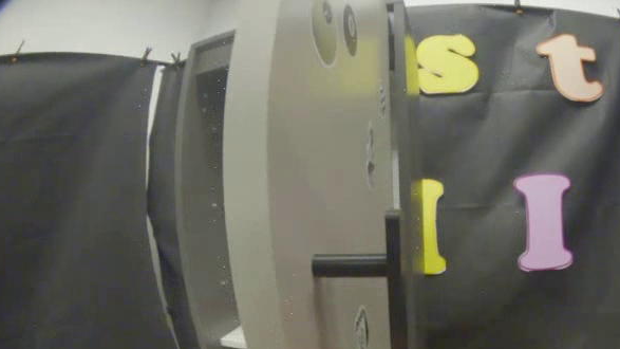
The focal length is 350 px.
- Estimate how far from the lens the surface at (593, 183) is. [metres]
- 0.688 m
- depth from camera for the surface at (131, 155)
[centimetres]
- 125.2 cm
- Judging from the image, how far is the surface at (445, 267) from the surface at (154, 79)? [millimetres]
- 1439 mm
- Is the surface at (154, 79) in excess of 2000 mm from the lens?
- no
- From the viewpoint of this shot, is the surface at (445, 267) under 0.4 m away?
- no
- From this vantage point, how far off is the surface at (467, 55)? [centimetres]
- 90.9 cm
